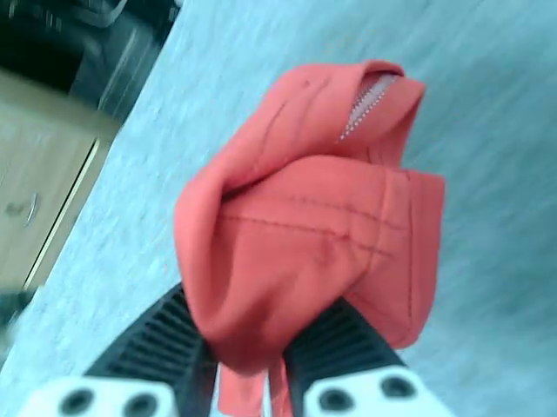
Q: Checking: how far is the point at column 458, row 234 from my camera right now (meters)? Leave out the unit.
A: 0.233
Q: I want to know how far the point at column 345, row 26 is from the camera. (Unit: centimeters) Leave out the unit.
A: 26.6
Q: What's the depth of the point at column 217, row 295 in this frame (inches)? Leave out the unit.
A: 3.7
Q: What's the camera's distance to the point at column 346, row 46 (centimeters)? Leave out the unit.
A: 26.6
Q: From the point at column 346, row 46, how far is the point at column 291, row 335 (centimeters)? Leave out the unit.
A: 22.5
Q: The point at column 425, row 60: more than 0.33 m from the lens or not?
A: no
